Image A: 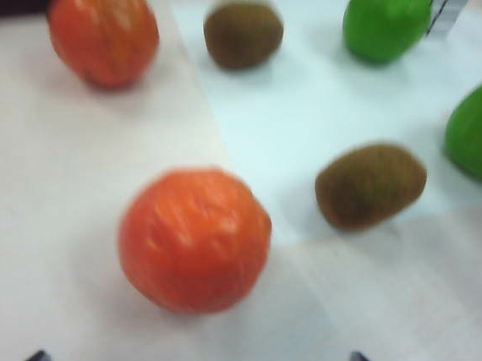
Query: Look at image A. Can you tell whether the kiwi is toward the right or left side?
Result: right
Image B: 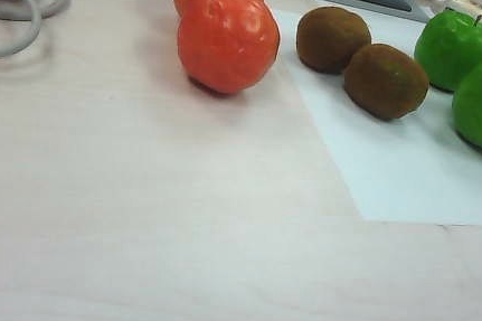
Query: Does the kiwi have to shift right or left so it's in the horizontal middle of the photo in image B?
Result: left
